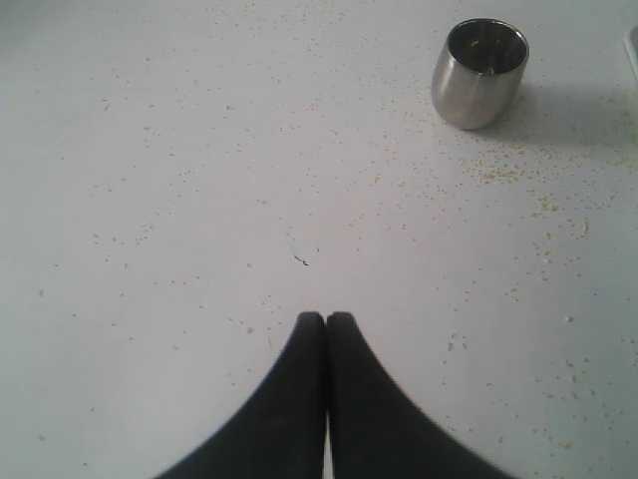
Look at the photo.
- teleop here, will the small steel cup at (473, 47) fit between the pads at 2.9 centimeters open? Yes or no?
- No.
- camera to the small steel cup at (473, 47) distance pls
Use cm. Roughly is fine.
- 44 centimeters.
